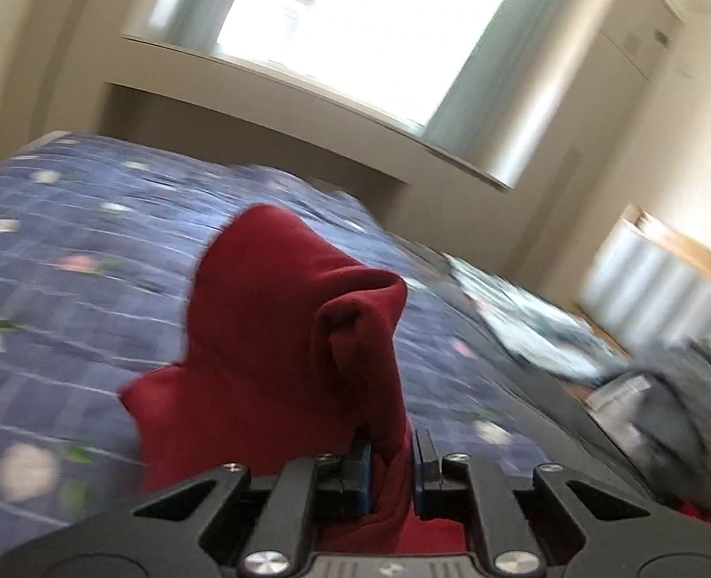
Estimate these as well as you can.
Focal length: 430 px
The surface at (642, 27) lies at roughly 162.9 centimeters from the camera.
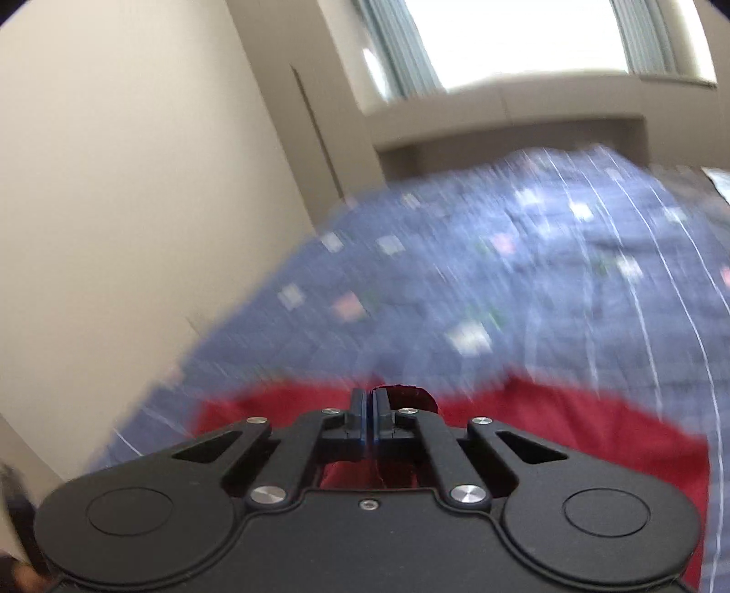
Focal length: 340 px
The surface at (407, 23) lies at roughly 143.1 centimeters from the camera.
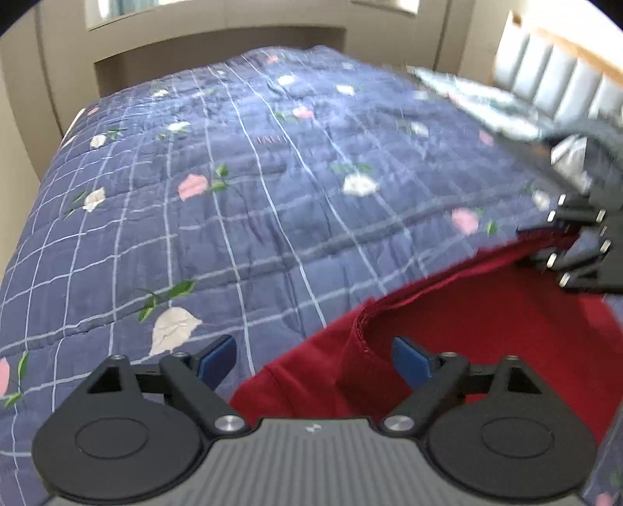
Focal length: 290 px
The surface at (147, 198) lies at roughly 33.2 centimeters from the camera.
